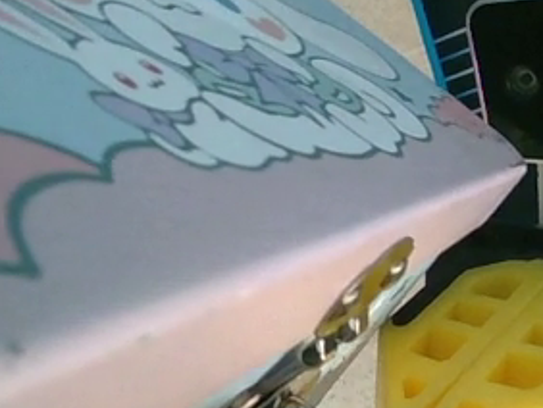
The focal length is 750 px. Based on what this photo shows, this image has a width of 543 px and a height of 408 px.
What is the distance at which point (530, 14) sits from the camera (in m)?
0.169

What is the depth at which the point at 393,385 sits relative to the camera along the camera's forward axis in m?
0.141

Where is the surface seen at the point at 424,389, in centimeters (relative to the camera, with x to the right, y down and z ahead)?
(2.9, 3.5, 13.7)

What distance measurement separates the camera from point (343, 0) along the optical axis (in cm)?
48.8

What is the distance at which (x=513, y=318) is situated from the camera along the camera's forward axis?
15.1 cm

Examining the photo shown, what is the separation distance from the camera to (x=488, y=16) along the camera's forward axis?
175 millimetres

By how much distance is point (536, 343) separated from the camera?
0.147 m

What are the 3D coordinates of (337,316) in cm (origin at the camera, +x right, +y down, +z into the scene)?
(0.8, 1.3, 8.8)

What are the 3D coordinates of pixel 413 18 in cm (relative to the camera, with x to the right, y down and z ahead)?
(11.7, -15.2, 62.1)

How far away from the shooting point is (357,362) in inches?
13.77

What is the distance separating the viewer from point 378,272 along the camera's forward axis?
9.2cm

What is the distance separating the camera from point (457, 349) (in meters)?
0.150
